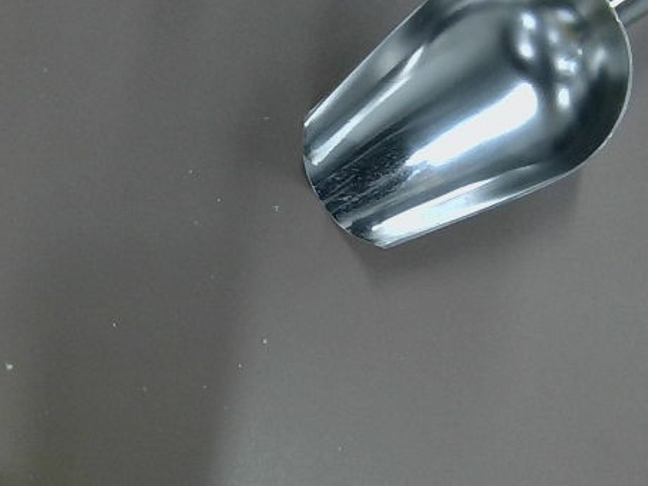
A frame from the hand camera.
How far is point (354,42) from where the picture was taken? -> Its depth is about 31.6 centimeters.
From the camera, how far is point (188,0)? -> Close to 31.6 centimeters.
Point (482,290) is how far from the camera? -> It's about 31.7 centimeters away.
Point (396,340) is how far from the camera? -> Point (396,340) sits about 31.7 centimeters away.
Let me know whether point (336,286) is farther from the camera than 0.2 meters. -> Yes.
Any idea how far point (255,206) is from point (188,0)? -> About 10.4 centimeters.
